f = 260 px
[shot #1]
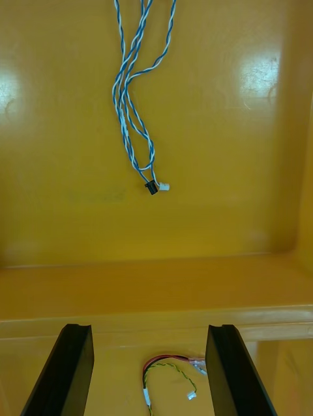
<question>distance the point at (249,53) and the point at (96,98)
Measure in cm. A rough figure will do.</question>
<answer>12cm.</answer>
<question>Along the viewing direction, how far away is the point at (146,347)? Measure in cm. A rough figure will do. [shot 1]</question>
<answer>27cm.</answer>
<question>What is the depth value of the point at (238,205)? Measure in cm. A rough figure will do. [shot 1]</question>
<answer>22cm.</answer>
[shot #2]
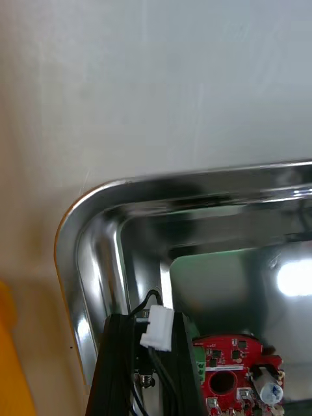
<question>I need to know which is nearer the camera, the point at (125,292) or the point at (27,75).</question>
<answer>The point at (27,75).</answer>
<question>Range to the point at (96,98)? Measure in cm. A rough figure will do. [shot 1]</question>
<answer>20cm.</answer>
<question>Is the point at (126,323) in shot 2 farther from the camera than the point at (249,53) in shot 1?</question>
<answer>No.</answer>
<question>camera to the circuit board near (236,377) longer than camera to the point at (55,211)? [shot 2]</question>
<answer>Yes.</answer>
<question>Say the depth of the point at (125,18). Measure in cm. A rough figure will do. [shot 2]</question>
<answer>12cm.</answer>
